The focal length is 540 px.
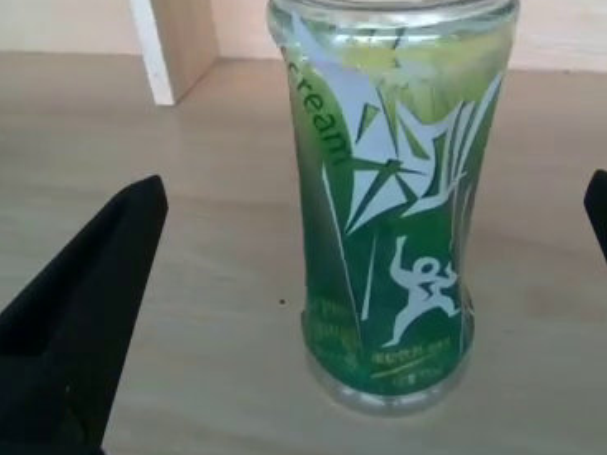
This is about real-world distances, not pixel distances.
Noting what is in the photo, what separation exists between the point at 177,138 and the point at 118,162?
44mm

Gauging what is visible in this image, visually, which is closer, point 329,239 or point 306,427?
point 329,239

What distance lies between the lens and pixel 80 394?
83 millimetres

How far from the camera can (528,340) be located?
23.0cm

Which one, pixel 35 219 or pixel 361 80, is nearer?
pixel 361 80

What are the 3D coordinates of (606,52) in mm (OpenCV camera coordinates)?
(237, -137, 402)

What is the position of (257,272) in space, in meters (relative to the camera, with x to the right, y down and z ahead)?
(-0.023, 0.023, 0.275)

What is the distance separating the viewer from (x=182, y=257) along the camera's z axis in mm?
288

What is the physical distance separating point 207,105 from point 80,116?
100 mm

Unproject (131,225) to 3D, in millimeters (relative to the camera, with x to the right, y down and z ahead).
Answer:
(-32, 0, 102)

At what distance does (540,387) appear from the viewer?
213mm

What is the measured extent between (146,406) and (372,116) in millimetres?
155

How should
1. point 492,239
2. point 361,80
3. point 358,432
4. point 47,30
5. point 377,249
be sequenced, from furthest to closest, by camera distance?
point 47,30
point 492,239
point 358,432
point 377,249
point 361,80

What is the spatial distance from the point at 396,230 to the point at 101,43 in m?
0.486

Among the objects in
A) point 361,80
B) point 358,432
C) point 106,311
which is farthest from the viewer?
point 358,432

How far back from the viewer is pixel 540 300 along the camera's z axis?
24.6 cm

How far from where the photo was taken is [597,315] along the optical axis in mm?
236

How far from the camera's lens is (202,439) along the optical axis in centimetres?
21.0

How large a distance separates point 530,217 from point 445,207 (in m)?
0.158

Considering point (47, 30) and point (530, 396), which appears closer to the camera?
point (530, 396)

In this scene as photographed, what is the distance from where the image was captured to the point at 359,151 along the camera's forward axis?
142 mm

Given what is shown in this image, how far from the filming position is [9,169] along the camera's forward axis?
372mm

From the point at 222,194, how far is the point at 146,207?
0.219 metres
